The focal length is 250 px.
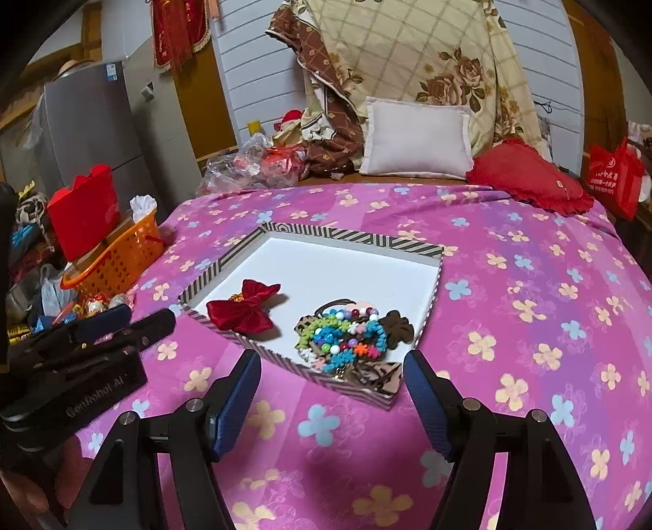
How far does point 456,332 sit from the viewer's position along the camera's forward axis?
25.7 cm

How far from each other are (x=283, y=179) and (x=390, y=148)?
39.1 centimetres

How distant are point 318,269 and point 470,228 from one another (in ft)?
0.981

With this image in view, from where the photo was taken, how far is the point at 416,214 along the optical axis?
46.1cm

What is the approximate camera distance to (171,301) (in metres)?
0.398

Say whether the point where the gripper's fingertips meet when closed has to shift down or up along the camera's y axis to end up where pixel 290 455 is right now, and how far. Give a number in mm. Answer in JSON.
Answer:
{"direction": "down", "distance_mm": 112}

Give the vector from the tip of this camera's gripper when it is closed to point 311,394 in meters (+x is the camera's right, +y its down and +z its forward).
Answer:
(-0.018, 0.068, 0.105)

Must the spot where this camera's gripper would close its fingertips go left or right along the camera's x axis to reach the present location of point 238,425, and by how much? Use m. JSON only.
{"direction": "left", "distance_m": 0.036}

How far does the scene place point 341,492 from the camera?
15.7 centimetres

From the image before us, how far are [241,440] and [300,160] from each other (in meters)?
0.922

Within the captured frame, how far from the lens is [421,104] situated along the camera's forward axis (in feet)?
2.432

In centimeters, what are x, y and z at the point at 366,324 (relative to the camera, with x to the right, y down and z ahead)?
(3.8, 3.4, 24.5)

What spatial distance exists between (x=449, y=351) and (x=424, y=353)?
2.8 centimetres

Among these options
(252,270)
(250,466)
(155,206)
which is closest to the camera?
(250,466)

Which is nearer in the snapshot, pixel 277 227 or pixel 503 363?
pixel 503 363

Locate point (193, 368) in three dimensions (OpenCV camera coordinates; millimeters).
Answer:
(-172, 101, 278)

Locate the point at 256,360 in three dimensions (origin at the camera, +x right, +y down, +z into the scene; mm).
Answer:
(-34, 34, 114)

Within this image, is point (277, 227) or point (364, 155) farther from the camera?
point (364, 155)

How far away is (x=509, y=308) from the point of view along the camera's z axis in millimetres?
262

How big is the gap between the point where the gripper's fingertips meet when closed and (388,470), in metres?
0.129

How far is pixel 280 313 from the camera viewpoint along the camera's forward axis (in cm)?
32.5

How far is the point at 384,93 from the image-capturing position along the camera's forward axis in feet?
2.530

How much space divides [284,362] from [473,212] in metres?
0.481

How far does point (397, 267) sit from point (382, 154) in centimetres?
62.2

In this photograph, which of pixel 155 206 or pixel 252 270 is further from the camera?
pixel 155 206

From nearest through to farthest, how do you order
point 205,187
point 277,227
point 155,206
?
point 277,227 → point 155,206 → point 205,187

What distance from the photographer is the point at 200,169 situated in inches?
49.91
